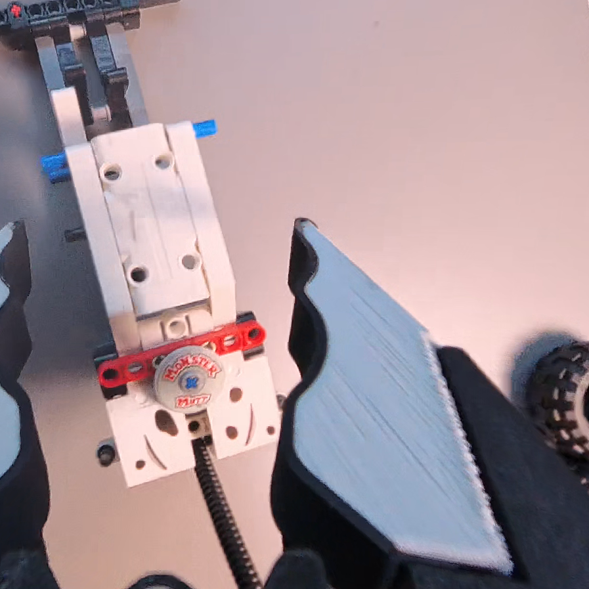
Comparing the spot at <75, 54> with the spot at <431, 349>, the nearer to the camera is the spot at <431, 349>.
Comparing the spot at <310, 129> with the spot at <326, 316>, the nearer to the camera is the spot at <326, 316>.
Comparing the spot at <264, 232> with the spot at <129, 289>, the nearer to the camera is the spot at <129, 289>.
In camera coordinates, the spot at <21, 325> has a depth of 9.4 cm.
From the spot at <310, 129> to the spot at <264, 232> it is 5.6 cm.
